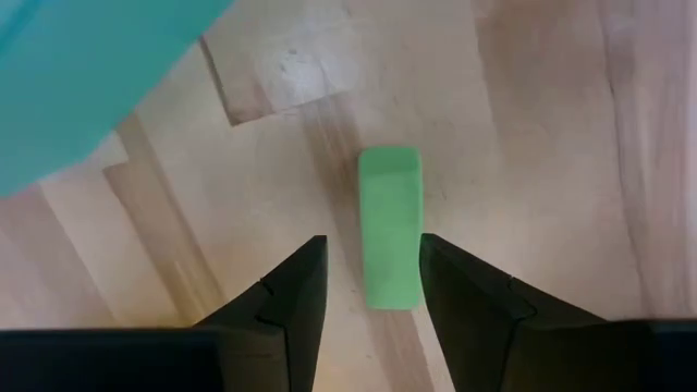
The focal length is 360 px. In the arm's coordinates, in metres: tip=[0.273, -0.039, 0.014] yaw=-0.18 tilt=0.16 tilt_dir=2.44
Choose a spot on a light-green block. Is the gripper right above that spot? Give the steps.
Light-green block: at (391, 228)
Going straight down, the gripper lands at: (382, 233)
Error right in the image ≈ 0.003 m
Error up in the image ≈ 0.002 m
Image right, in the arm's axes = (cos(yaw), sin(yaw)) = (cos(-0.18), sin(-0.18)) = (0.984, -0.179)
Image up, in the arm's axes = (-sin(yaw), cos(yaw)) = (0.179, 0.984)
Move = error right × image right + error up × image up = 0.003 × (0.984, -0.179) + 0.002 × (0.179, 0.984) = (0.003, 0.001) m
Goal = tip + move = (0.273, -0.039) + (0.003, 0.001) = (0.276, -0.038) m
Length of the move = √(0.003² + 0.001²) = 0.003 m
Lined up (within 0.02 m)? 0.003 < 0.02, so yes
